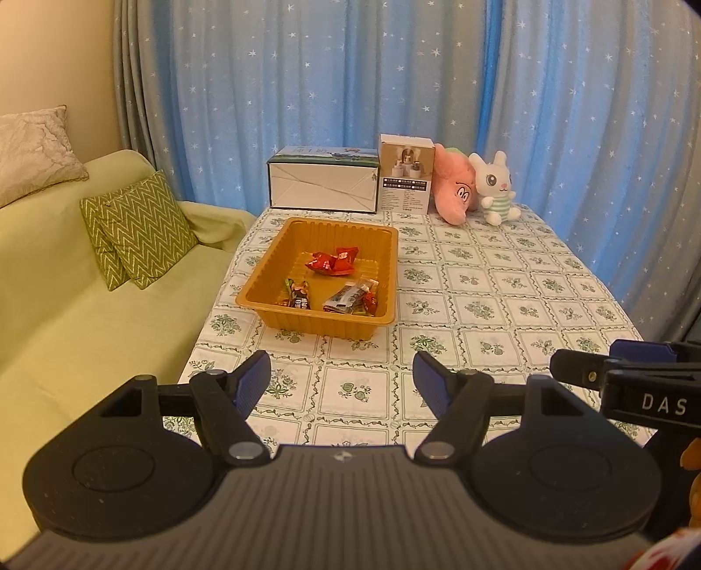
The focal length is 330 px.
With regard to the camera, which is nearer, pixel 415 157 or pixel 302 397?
pixel 302 397

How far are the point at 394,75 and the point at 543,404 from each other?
3.474 feet

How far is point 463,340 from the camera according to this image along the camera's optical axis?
467 mm

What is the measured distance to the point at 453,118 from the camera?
0.850m

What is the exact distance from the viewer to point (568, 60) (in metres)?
0.671

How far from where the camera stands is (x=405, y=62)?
33.67 inches

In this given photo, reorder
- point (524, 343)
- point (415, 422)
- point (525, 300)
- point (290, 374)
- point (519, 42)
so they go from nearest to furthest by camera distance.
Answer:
point (415, 422) → point (290, 374) → point (524, 343) → point (525, 300) → point (519, 42)

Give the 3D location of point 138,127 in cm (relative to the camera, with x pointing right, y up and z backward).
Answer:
(-98.5, 72.2, -123.5)

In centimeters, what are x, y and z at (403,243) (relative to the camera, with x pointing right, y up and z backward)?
(13.2, 7.3, -69.3)

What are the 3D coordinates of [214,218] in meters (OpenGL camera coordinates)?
(-0.522, 0.241, -1.249)

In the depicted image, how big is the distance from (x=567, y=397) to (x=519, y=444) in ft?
0.090

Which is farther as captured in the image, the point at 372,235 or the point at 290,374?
the point at 372,235

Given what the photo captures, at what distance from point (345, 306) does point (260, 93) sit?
38.19 inches

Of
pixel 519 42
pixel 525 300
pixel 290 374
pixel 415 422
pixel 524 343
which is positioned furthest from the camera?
pixel 519 42

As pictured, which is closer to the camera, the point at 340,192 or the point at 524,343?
the point at 524,343

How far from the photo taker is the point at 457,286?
575mm

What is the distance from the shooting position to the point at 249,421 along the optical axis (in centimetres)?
34.7

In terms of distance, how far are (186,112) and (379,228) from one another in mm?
1102

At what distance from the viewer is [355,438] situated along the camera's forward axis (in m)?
0.338

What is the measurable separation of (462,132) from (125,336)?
4.013 ft

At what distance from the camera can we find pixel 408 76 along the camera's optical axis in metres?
0.881

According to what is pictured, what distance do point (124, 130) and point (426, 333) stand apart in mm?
1646

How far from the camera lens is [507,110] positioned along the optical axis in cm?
79.7
